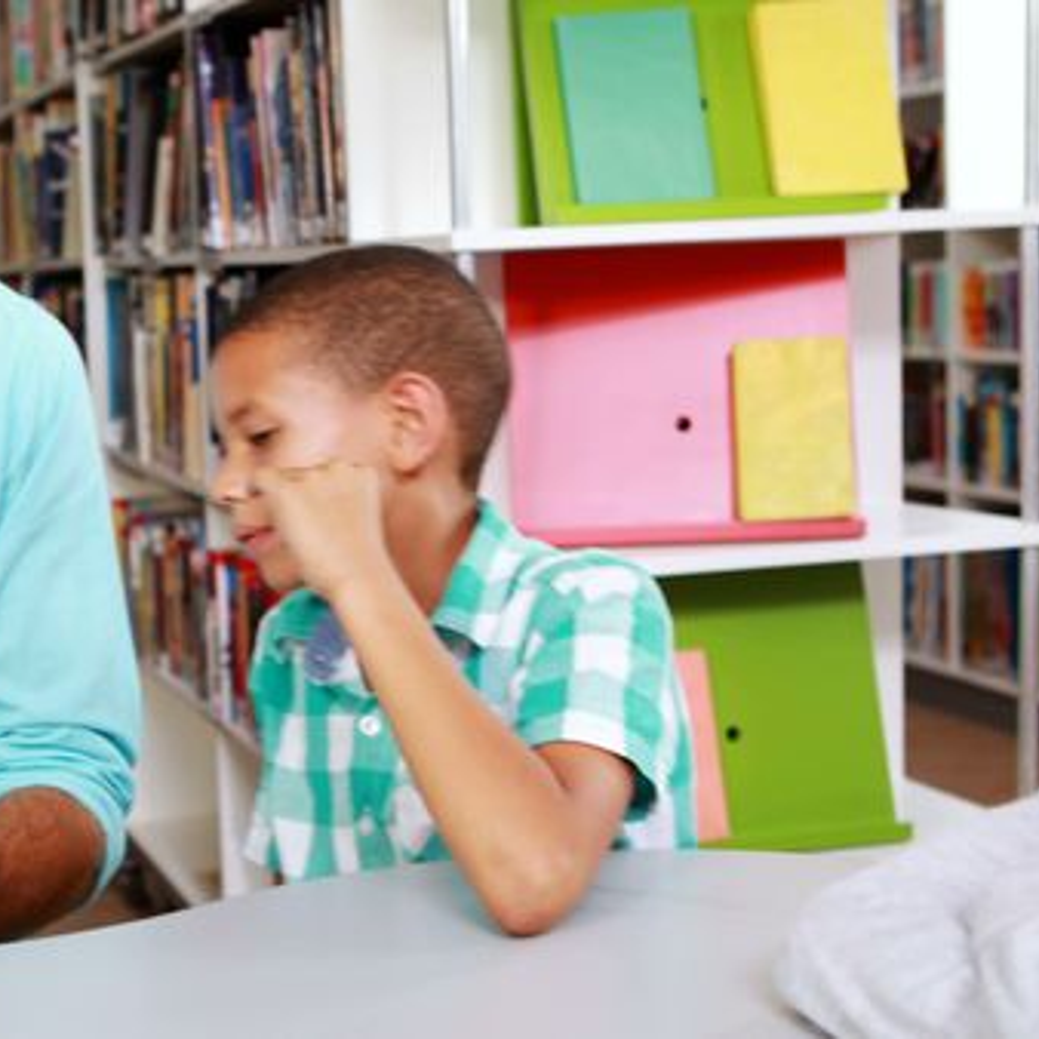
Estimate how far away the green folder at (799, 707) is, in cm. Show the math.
Opposite edges: (763, 571), (807, 851)
Actual size: about 30.8 cm
Apparent size = sqrt((807 - 763)^2 + (851 - 571)^2) = 283 px
Focal length: about 2100 px
Distance from the camera = focal length * actual size / apparent size = 2100 * 30.8 / 283 = 228.6 cm
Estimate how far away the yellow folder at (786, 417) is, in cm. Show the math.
Opposite edges: (789, 337), (796, 521)
Actual size: about 19.6 cm
Apparent size = sqrt((796 - 789)^2 + (521 - 337)^2) = 184 px
Distance from the camera = focal length * actual size / apparent size = 2100 * 19.6 / 184 = 223.7 cm
